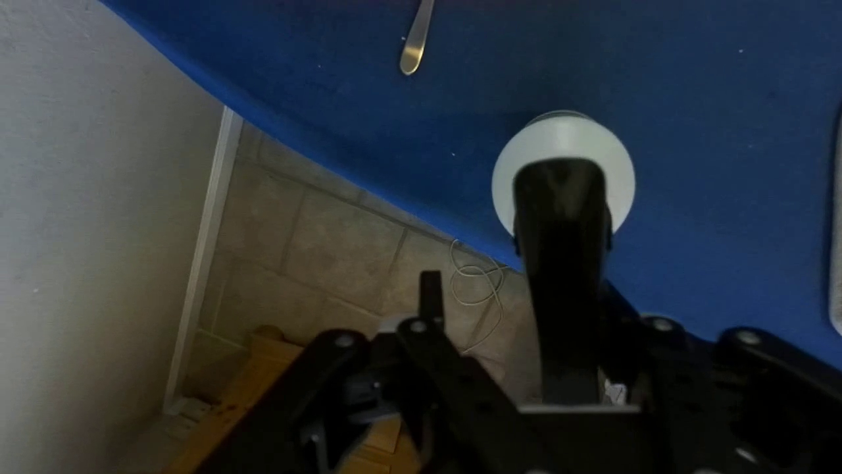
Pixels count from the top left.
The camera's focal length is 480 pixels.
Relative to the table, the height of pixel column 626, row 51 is zero centimetres.
